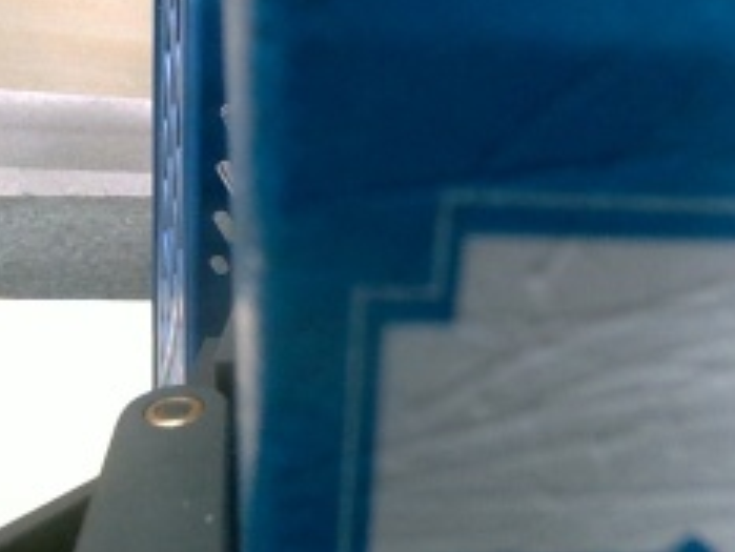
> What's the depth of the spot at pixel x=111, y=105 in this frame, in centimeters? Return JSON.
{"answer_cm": 155.7}
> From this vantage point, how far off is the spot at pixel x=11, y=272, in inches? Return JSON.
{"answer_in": 51.7}
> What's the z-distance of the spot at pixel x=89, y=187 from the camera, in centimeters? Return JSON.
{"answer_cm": 158.2}
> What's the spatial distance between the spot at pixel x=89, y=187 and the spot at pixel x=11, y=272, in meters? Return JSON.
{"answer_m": 0.339}
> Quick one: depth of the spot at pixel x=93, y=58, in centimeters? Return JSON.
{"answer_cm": 142.1}
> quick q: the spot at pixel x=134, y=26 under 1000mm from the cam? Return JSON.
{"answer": false}
